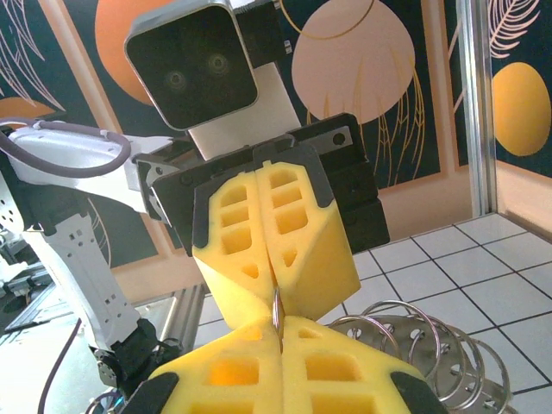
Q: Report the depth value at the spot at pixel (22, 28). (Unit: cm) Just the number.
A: 63.8
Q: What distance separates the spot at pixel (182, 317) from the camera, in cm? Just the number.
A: 75.6
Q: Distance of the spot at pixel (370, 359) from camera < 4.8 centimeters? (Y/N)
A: N
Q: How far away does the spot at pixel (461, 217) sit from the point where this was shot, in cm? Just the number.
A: 83.9
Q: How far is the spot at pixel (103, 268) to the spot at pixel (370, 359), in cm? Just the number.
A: 48.1
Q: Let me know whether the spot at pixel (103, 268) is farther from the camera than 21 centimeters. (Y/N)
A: Y
